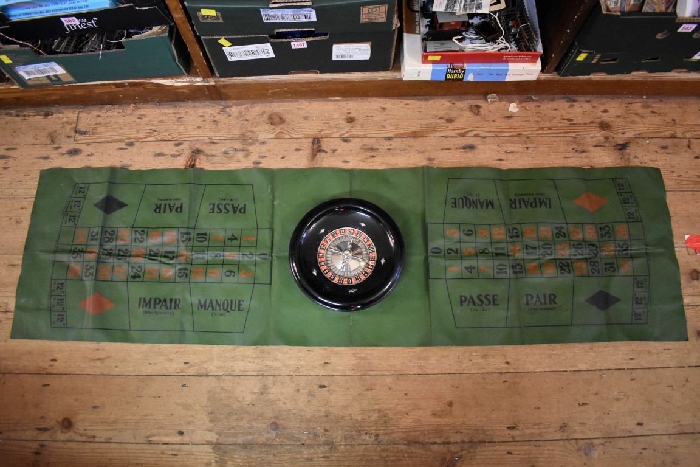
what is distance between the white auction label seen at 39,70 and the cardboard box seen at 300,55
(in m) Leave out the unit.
0.59
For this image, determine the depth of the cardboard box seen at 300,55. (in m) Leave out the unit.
1.20
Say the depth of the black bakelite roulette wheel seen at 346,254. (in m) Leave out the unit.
1.17
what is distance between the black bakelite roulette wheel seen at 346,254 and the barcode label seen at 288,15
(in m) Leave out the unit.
0.51
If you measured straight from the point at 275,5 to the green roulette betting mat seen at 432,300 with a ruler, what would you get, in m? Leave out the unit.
0.70
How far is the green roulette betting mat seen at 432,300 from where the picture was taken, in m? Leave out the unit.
1.20
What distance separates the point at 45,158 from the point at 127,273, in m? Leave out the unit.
0.37
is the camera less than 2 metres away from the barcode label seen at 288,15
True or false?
True.
